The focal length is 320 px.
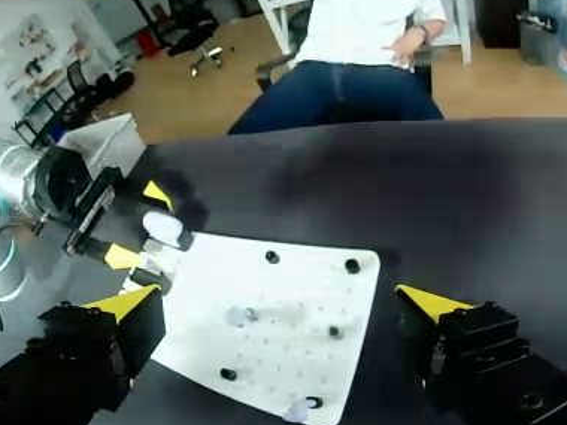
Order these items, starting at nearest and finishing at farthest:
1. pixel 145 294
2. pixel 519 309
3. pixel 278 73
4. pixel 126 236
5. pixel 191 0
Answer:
1. pixel 145 294
2. pixel 519 309
3. pixel 126 236
4. pixel 278 73
5. pixel 191 0

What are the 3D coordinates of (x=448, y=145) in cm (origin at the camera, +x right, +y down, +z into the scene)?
(18.4, -7.2, 31.4)

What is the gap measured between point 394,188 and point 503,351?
0.879 ft

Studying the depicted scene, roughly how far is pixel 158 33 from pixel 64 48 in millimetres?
1292

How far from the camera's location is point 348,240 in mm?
299

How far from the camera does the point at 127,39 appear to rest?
11.630ft

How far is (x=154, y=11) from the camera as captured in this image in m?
3.201

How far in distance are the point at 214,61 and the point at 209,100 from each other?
0.557 m

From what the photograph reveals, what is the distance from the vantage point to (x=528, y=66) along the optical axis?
124.8 cm

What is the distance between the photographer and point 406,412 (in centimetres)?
18.9

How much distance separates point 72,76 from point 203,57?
4.371ft

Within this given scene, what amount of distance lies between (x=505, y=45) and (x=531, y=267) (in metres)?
1.946

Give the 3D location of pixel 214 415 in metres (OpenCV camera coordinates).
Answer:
(-0.062, 0.185, 0.239)

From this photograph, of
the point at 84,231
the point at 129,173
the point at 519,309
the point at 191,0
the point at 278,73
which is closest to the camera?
the point at 519,309

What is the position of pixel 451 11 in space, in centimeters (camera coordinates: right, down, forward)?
(98.2, -114.7, 136.7)

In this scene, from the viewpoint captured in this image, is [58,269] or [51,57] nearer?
[58,269]

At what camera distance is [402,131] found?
353 mm

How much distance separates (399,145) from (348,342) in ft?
0.740

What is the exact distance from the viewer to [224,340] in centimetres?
27.7

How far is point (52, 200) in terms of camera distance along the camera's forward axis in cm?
29.2

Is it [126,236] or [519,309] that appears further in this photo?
[126,236]

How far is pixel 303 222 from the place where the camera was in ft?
1.088

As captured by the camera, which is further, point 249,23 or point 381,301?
point 249,23
